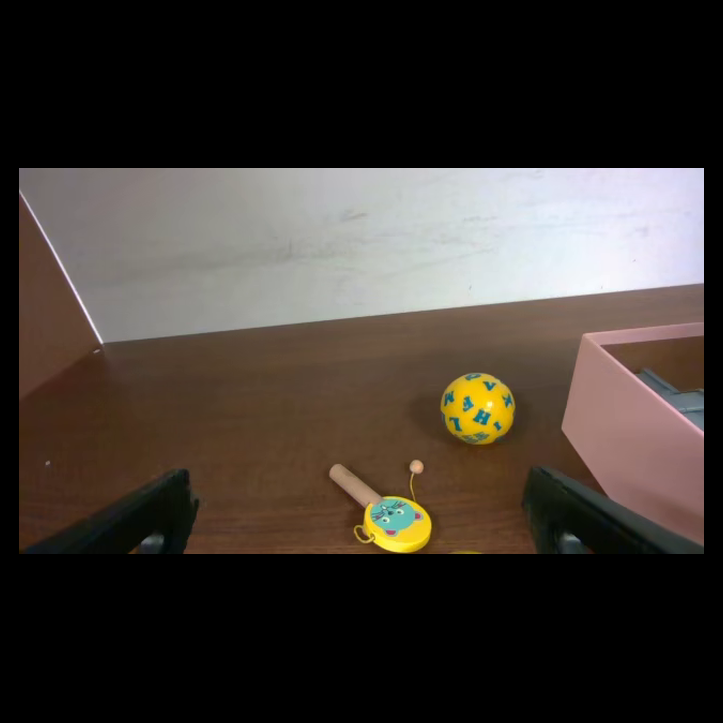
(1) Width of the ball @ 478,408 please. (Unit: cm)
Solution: 6.7
